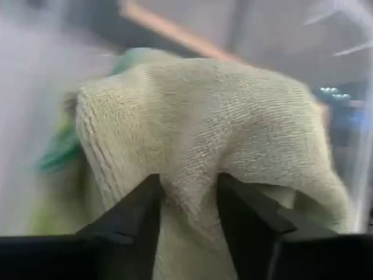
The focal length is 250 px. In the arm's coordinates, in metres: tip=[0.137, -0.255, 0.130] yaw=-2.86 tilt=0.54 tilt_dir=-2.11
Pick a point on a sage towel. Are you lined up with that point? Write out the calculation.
Sage towel: pixel (225, 133)
Going straight down, the gripper lands at: (191, 183)
Gap right in the picture: about 0.010 m
Gap up in the picture: about 0.021 m
Picture right, in the arm's axes = (cos(yaw), sin(yaw)) = (cos(-2.86), sin(-2.86)) = (-0.961, -0.278)
Picture up, in the arm's axes = (-sin(yaw), cos(yaw)) = (0.278, -0.961)
Move = gap right * picture right + gap up * picture up = 0.010 * (-0.961, -0.278) + 0.021 * (0.278, -0.961) = (-0.004, -0.023) m
Target = tip + move = (0.137, -0.255) + (-0.004, -0.023) = (0.133, -0.278) m
Distance to move = sqrt((-0.004)^2 + (-0.023)^2) = 0.023 m
Lined up (within 0.02 m)? 0.023 >= 0.02, so no
